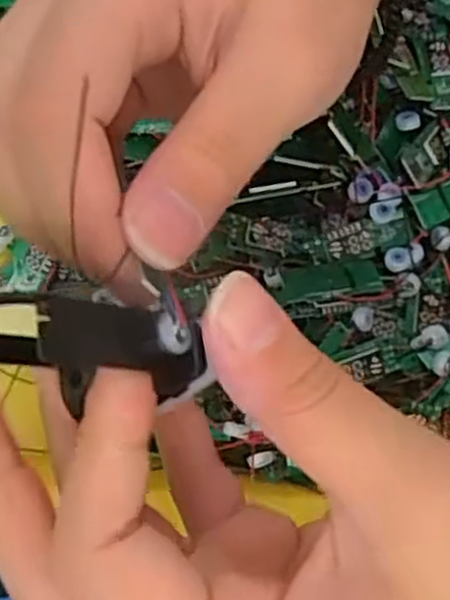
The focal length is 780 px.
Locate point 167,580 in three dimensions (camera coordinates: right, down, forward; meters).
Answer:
(-0.010, 0.046, 0.130)

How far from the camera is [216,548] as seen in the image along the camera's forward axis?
175mm

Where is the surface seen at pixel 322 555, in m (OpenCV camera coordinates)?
(0.017, 0.044, 0.139)

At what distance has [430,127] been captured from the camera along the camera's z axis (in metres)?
0.272

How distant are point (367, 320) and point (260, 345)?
12.5cm

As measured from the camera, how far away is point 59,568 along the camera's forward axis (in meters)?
0.131

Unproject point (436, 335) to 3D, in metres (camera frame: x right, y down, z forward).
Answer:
(0.067, 0.011, 0.255)

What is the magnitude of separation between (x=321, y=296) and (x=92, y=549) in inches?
5.43

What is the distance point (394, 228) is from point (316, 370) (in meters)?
0.133

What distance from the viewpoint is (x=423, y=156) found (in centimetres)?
26.4

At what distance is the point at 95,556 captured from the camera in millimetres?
128

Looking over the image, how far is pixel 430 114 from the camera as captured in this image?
0.271 m

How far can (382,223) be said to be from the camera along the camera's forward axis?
0.846ft

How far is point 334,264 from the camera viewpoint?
257mm

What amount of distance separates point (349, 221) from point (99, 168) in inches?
5.37

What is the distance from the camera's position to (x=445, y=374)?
252mm
